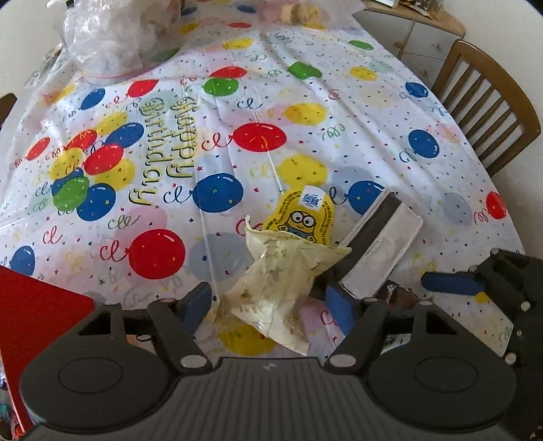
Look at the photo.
**quick check: the spot at pixel <337, 81> or the spot at pixel <345, 268> closer to cam?
(1) the spot at pixel <345, 268>
(2) the spot at pixel <337, 81>**
(1)

**Along the viewing direction, how far away is the spot at pixel <169, 79>?
(1) 136 mm
(2) 281 mm**
(2)

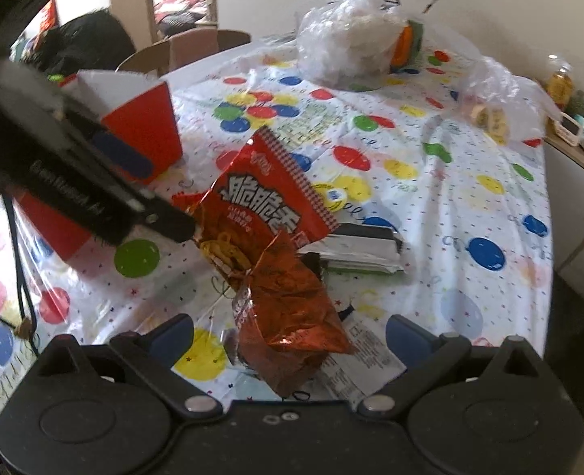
**quick check: the spot at pixel <361, 327> or the spot at pixel <91, 53> closer to cam?
(1) the spot at pixel <361, 327>
(2) the spot at pixel <91, 53>**
(1)

**Along the viewing direction, how far away is the spot at pixel <539, 164>?
(1) 687 mm
(2) 421 mm
(3) 1119 mm**
(2)

